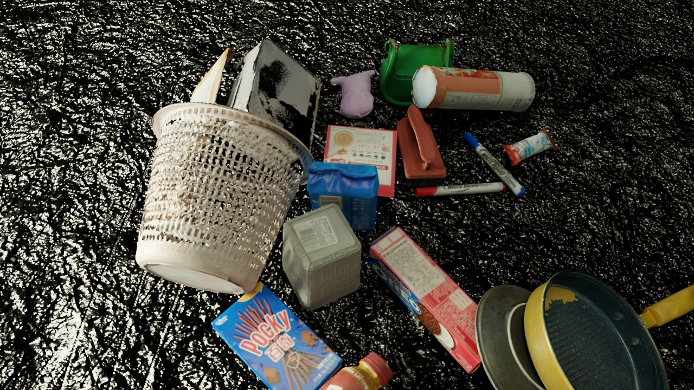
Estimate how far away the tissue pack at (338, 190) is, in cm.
69.4
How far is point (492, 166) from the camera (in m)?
0.823
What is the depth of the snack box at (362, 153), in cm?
78.6
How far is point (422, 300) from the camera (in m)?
0.639
